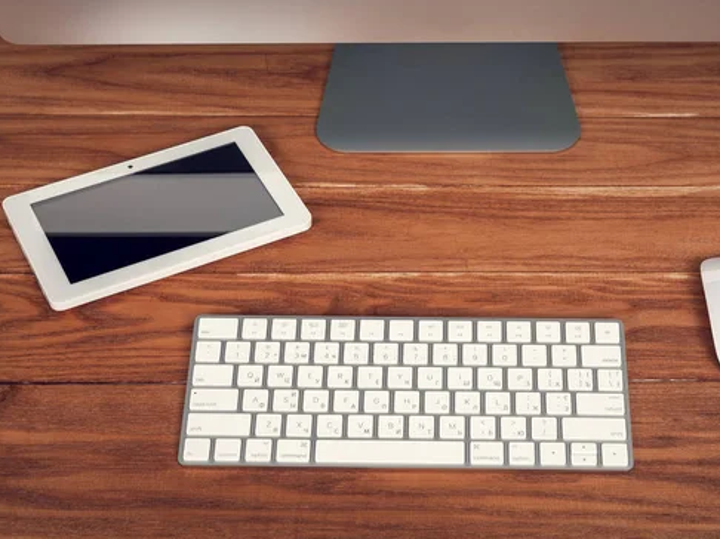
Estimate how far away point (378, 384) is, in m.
0.602
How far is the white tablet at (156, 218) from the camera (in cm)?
70.2
